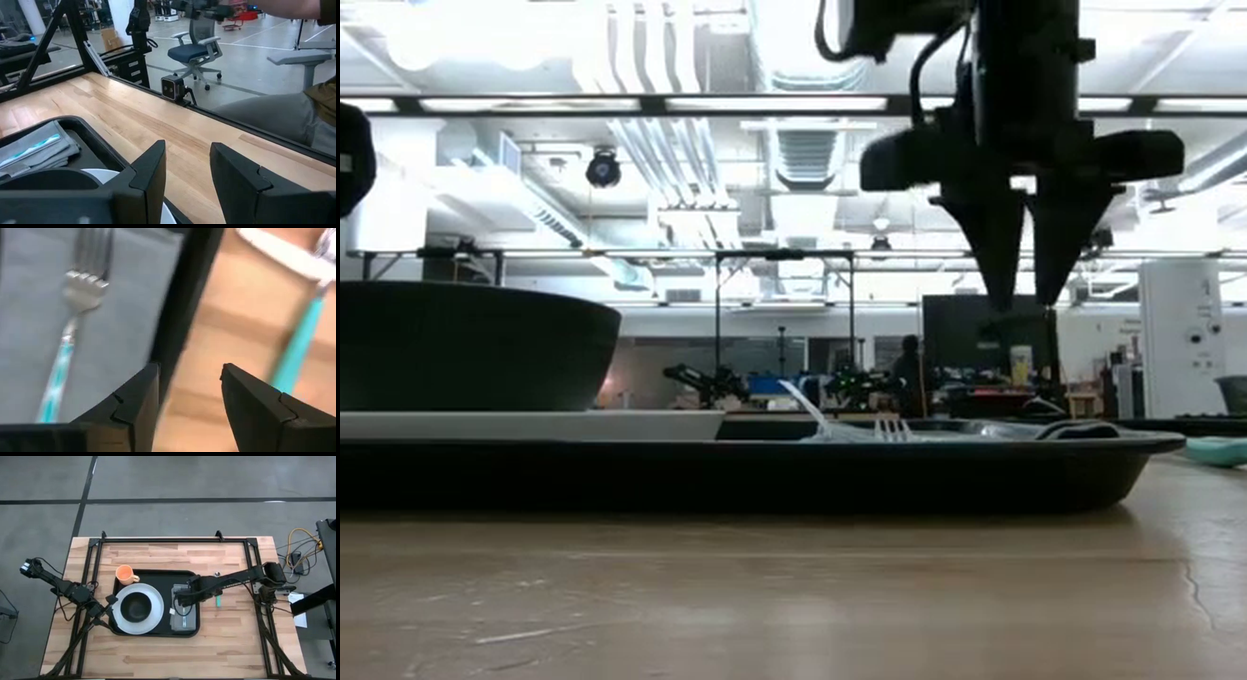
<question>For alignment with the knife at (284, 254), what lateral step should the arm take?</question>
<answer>0.086 m right.</answer>
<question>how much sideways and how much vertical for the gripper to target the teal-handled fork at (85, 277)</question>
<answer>0.075 m left and 0.034 m up.</answer>
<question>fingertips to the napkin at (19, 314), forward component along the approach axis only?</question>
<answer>0.073 m.</answer>
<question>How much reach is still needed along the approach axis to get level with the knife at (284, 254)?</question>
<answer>0.121 m.</answer>
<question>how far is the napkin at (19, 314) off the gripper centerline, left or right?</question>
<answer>0.122 m left.</answer>
